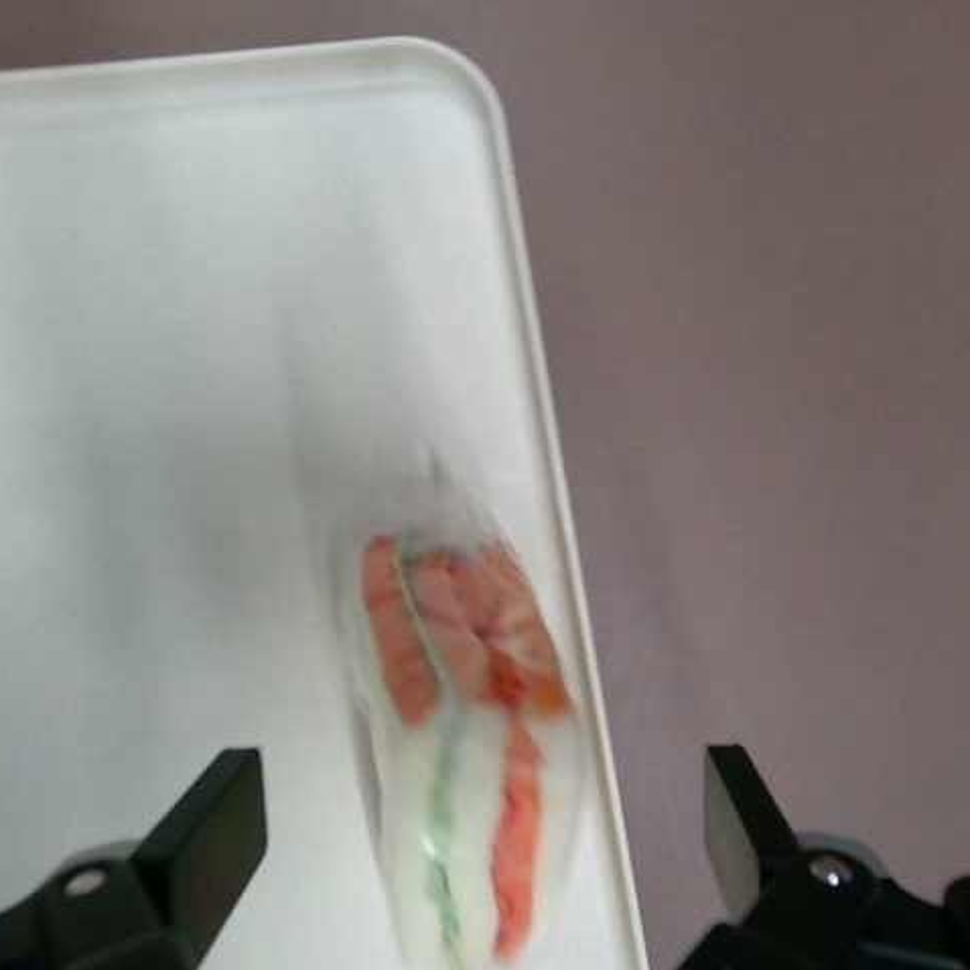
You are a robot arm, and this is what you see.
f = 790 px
<question>Homework: given the wrist camera view, must the robot's hand move up or down to point directly at the tray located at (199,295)?</question>
<answer>Up.</answer>
<question>how much left or right till im lined up with the tray
(Unit: centimeters)</question>
<answer>Left by 11.2 cm.</answer>
<question>How far does the TCP still need to travel forward to reach the level of the tray? (Unit: centimeters)</question>
<answer>13.6 cm.</answer>
